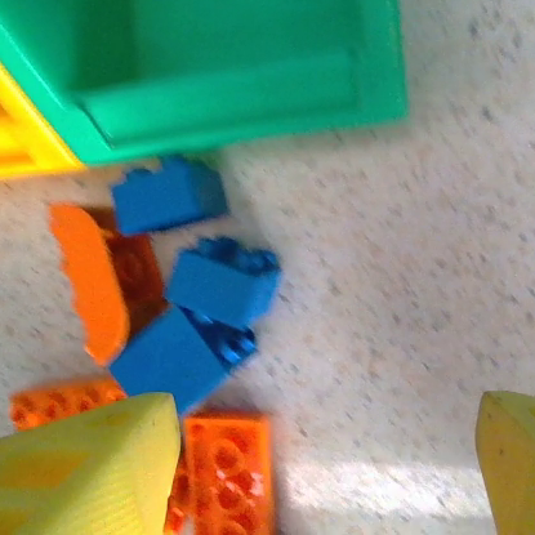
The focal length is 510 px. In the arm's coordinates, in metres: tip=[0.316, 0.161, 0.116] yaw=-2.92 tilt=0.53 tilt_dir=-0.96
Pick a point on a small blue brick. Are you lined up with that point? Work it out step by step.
Small blue brick: at (181, 194)
Spot straight below the gripper: (383, 326)
Gap right in the picture ≈ -0.066 m
Gap up in the picture ≈ 0.051 m
Picture right, in the arm's axes = (cos(yaw), sin(yaw)) = (cos(-2.92), sin(-2.92)) = (-0.976, -0.220)
Picture up, in the arm's axes = (-sin(yaw), cos(yaw)) = (0.220, -0.976)
Move = gap right * picture right + gap up * picture up = -0.066 * (-0.976, -0.220) + 0.051 * (0.220, -0.976) = (0.076, -0.035) m
New position = tip + move = (0.316, 0.161) + (0.076, -0.035) = (0.392, 0.126) m
Length of the move = sqrt(0.076^2 + (-0.035)^2) = 0.084 m
Lined up (within 0.02 m)? 0.084 >= 0.02, so no
